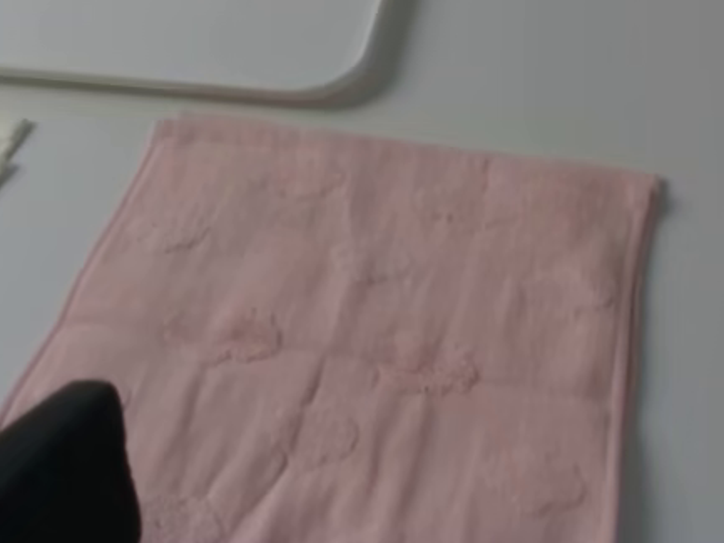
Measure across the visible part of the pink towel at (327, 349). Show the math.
Actual span ≈ 23.5 cm
Edges: (61, 318), (629, 386)
Span in the image = √((629 − 61)² + (386 − 318)²) = 572 px
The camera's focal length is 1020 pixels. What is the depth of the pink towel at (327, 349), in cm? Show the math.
Depth = focal length × actual span / span in the image = 1020 × 23.5 / 572 = 41.9 cm
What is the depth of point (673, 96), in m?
0.505
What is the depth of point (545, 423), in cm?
39.1
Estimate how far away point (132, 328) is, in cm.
42.2
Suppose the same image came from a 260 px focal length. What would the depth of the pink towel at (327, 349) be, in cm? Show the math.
Depth = focal length × actual span / span in the image = 260 × 23.5 / 572 = 10.7 cm
